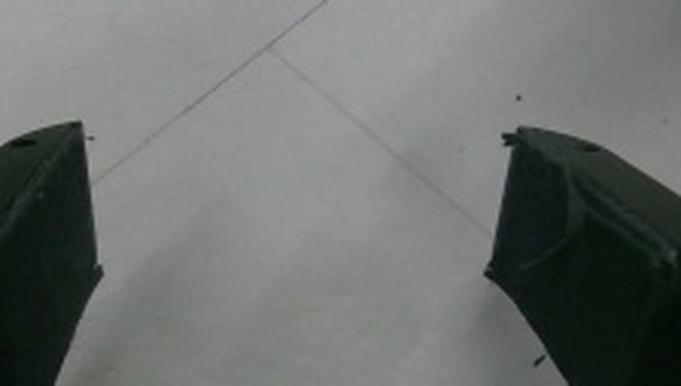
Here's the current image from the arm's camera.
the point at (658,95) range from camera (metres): 0.144
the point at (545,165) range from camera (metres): 0.082
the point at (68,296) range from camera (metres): 0.087
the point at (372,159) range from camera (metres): 0.132
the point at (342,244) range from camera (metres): 0.123
